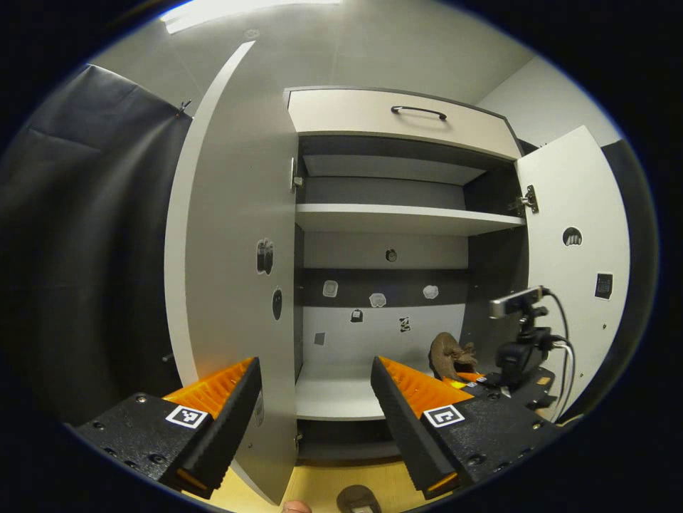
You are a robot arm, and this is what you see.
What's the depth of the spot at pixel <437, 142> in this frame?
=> 361 mm
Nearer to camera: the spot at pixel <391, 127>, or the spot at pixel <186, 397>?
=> The spot at pixel <186, 397>
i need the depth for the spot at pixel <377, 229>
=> 534 mm
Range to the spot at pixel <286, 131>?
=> 277 mm
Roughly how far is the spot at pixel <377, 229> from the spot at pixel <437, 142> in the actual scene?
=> 267 mm
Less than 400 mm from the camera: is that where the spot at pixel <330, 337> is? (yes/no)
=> No
